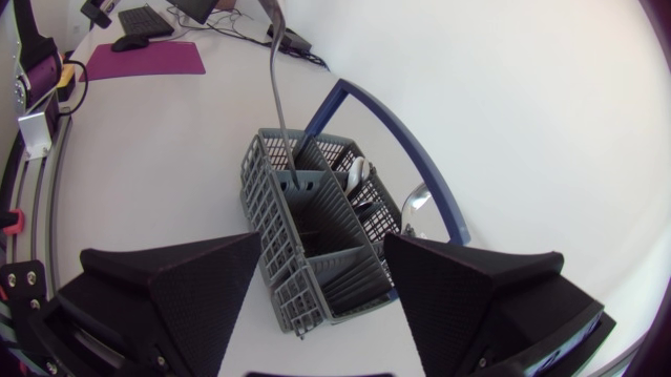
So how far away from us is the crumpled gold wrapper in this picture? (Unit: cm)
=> crumpled gold wrapper not visible
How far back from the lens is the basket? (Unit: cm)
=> 28.4 cm
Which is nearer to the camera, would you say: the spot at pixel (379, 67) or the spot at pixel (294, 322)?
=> the spot at pixel (294, 322)
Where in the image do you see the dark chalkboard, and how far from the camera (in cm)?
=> can't see any dark chalkboard
